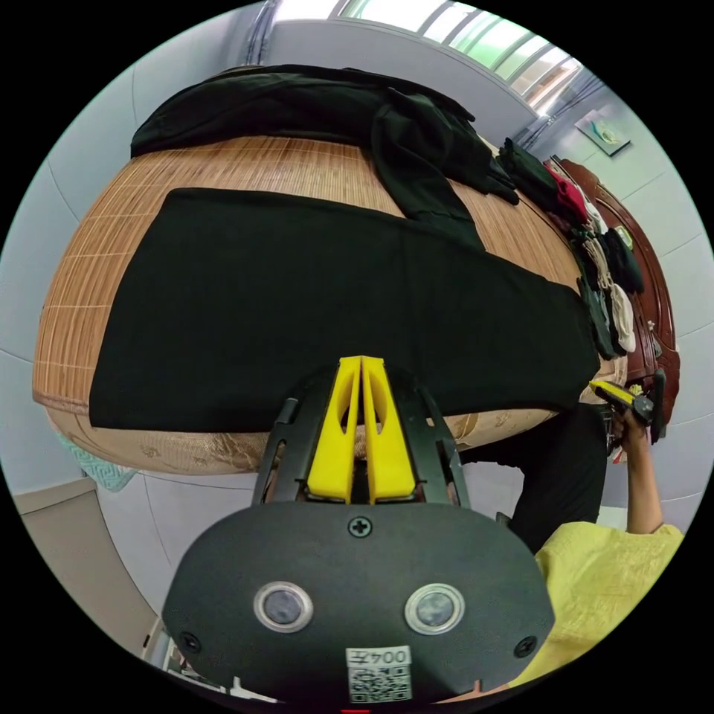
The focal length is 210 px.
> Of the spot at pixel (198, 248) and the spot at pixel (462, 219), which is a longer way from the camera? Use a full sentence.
Comparing how far the spot at pixel (198, 248) and the spot at pixel (462, 219) are from the camera, the farther is the spot at pixel (462, 219).
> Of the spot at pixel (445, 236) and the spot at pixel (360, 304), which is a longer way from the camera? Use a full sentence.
Comparing how far the spot at pixel (445, 236) and the spot at pixel (360, 304) are from the camera, the farther is the spot at pixel (445, 236).
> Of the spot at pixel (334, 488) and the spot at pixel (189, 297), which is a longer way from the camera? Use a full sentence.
Comparing how far the spot at pixel (334, 488) and the spot at pixel (189, 297) are from the camera, the farther is the spot at pixel (189, 297).
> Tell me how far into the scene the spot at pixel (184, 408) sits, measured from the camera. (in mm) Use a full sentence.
The camera sees the spot at pixel (184, 408) at a depth of 151 mm.
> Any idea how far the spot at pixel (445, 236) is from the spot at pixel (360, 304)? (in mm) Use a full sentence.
In the real scene, the spot at pixel (445, 236) and the spot at pixel (360, 304) are separated by 207 mm, point to point.
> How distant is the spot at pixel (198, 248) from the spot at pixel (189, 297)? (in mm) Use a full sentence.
distance from the spot at pixel (189, 297) to the spot at pixel (198, 248) is roughly 64 mm
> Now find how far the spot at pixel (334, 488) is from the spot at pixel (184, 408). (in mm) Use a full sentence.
The distance from the spot at pixel (184, 408) to the spot at pixel (334, 488) is 176 mm.
